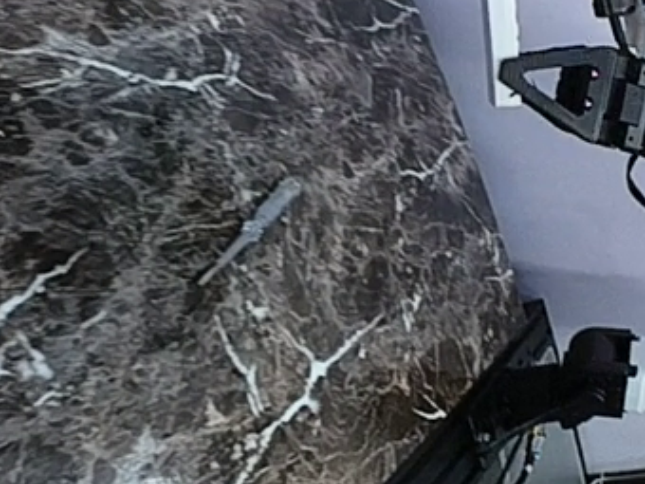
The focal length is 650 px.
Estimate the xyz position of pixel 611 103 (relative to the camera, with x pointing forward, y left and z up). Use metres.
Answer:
(0.410, -0.199, 0.093)

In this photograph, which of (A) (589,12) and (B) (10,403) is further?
(A) (589,12)

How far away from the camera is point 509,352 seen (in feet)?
2.372

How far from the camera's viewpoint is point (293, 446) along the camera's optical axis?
0.421 meters

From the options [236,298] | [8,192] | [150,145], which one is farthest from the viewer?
[236,298]

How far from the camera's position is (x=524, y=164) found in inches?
32.41

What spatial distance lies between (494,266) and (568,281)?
149mm

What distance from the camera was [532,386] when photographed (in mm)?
634

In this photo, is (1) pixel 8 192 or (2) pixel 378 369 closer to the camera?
(1) pixel 8 192

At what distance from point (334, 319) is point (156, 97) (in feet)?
0.681

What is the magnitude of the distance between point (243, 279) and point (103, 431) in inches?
5.67

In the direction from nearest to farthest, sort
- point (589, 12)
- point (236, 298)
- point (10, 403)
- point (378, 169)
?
point (10, 403) → point (236, 298) → point (378, 169) → point (589, 12)

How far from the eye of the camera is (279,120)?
0.493 m

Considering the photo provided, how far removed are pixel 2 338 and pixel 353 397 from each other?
0.906 feet

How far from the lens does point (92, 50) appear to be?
1.204 feet

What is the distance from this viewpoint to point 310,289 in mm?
472

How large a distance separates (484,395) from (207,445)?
0.360 m

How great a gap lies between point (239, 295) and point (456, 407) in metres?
0.289

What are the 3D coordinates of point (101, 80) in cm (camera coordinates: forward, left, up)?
(36.7, 13.1, 9.8)

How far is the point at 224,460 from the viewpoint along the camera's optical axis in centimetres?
37.1

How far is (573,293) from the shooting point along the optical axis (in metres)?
0.823

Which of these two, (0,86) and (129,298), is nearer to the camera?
(0,86)

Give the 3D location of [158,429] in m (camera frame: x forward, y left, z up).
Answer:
(0.341, 0.089, -0.104)
